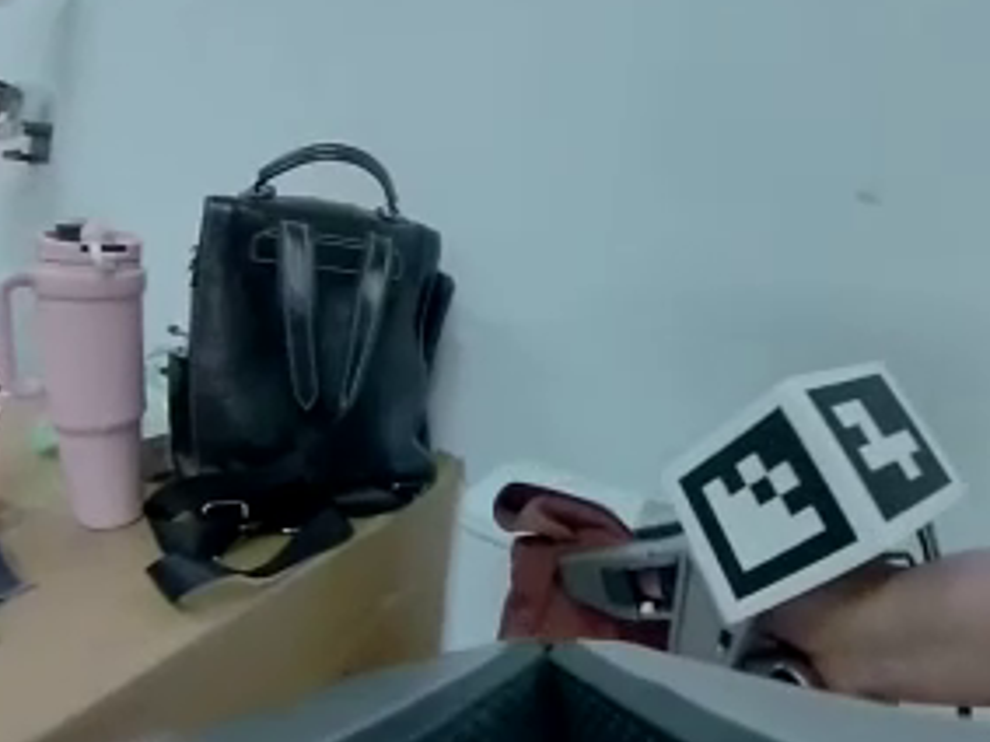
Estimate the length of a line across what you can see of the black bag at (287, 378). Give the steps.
True span ~ 23.9 cm
Edges: (182, 358), (423, 404)
Span in the image = sqrt((423 - 182)**2 + (404 - 358)**2) = 245 px
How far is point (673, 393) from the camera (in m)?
0.561
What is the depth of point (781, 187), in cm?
49.0
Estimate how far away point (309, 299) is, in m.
0.418
